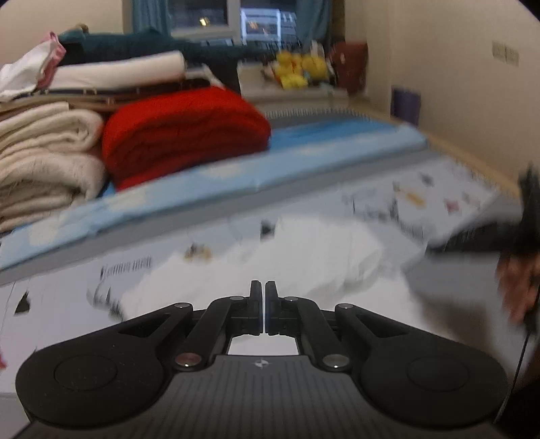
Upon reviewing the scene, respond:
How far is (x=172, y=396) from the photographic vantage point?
0.147 feet

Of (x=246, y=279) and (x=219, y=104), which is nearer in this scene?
(x=246, y=279)

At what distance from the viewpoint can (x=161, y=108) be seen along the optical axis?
0.62 m

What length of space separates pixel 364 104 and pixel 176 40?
4.215ft

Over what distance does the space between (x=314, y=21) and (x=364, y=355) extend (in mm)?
2193

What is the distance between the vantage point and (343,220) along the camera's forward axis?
1.806 ft

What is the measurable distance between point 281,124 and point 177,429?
49.19 inches

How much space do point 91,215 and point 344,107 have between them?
1.52 m

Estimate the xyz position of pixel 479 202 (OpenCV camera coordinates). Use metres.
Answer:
(0.704, -0.077, 0.598)

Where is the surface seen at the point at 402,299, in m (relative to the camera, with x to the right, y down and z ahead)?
(0.231, 0.124, 0.365)

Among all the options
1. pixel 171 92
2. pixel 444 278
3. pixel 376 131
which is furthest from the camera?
pixel 376 131

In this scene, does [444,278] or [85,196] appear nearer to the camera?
[444,278]

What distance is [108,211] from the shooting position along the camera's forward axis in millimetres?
584

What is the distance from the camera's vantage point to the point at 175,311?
0.293 feet

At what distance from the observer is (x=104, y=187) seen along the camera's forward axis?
2.280 ft

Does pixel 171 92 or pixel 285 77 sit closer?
pixel 171 92

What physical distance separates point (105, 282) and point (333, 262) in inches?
17.27

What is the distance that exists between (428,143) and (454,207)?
59.3 centimetres

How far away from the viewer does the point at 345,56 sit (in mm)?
1311

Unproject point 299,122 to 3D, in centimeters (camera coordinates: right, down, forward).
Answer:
(17.7, -52.2, 118.9)

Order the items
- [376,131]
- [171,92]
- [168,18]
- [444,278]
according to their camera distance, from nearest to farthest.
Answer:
[444,278] → [171,92] → [376,131] → [168,18]

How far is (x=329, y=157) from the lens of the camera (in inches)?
31.36

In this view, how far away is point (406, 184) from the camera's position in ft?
2.25
